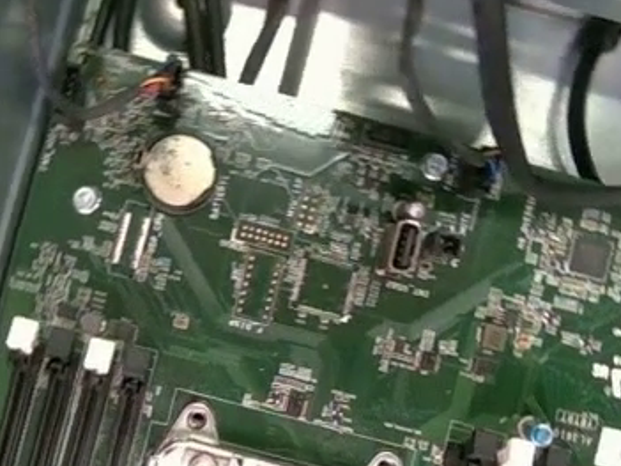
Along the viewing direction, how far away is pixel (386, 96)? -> 22.8 cm
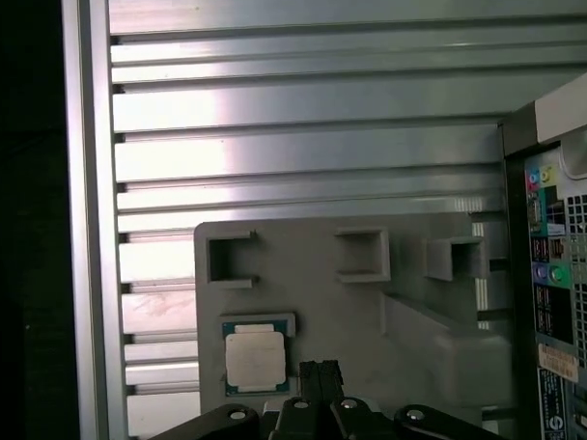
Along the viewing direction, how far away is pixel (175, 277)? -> 30.0 cm
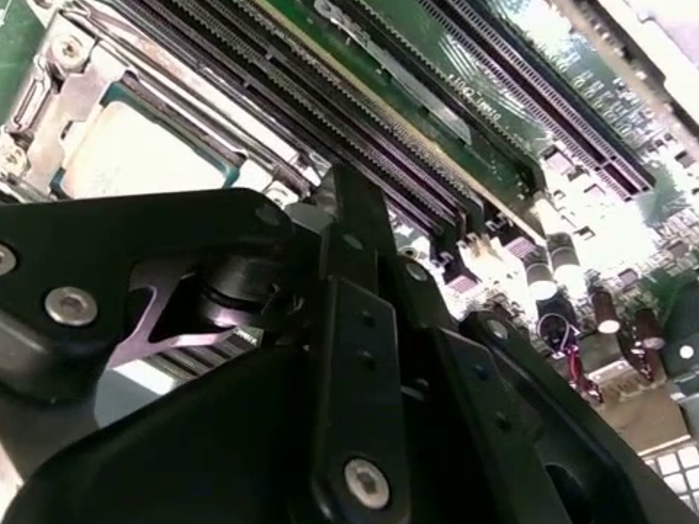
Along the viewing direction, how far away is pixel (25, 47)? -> 15.0 cm
